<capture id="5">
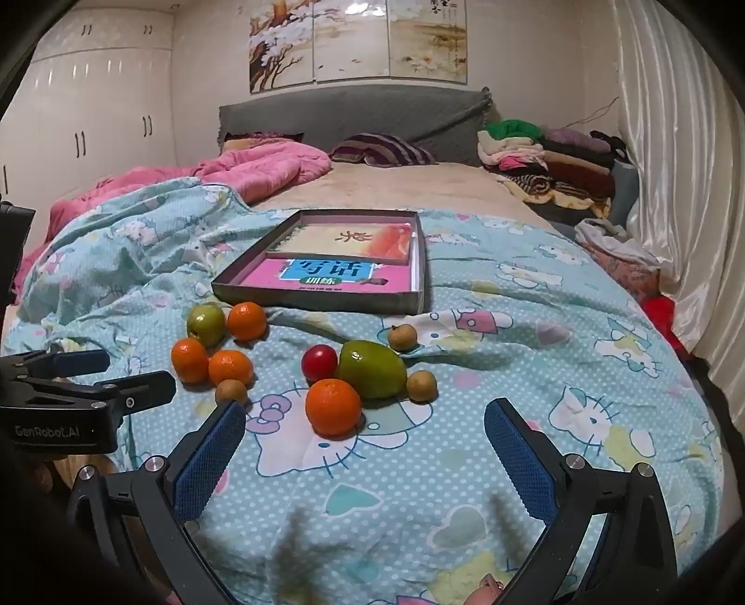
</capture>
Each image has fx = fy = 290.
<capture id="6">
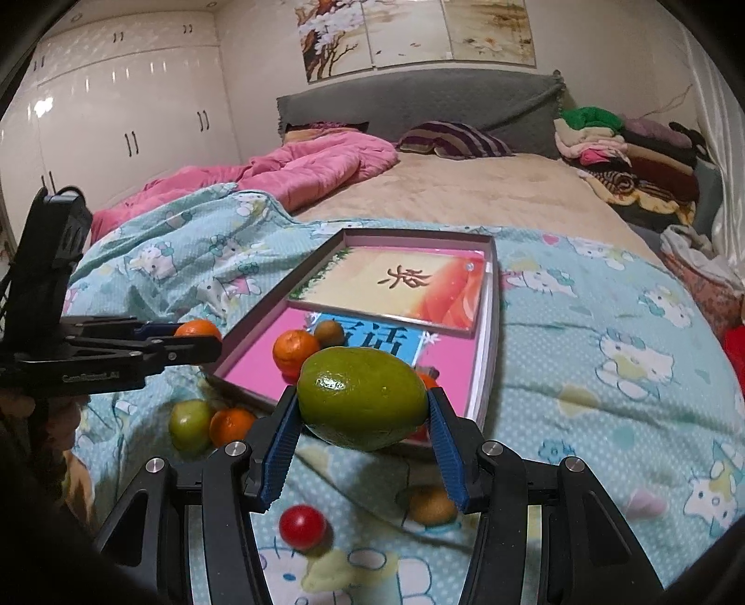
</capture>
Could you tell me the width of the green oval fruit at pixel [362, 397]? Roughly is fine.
5 centimetres
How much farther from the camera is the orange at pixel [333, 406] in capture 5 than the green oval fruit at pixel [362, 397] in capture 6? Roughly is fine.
8 centimetres
